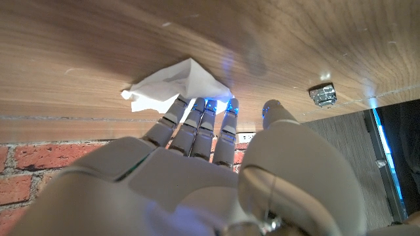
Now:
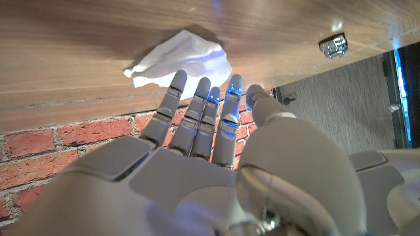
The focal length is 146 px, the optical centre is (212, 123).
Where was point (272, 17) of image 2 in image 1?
[260, 52]
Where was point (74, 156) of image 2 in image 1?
[25, 183]
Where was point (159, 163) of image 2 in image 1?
on the gripper
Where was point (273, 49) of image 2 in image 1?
[263, 89]
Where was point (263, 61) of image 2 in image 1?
[253, 101]
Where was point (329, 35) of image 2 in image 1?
[318, 83]
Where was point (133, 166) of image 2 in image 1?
on the gripper
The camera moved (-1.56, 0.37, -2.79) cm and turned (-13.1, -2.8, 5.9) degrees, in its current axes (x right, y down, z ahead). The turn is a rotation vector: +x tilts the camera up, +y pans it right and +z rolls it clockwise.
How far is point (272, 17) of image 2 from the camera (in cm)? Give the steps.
Same point in image 1: (260, 52)
Lens distortion: small, but non-square pixels can throw off triangulation
Estimated depth ≈ 13.4 cm
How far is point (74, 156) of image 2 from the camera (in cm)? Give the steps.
Same point in image 1: (25, 183)
Lens distortion: small, but non-square pixels can throw off triangulation
Estimated depth ≈ 43.4 cm
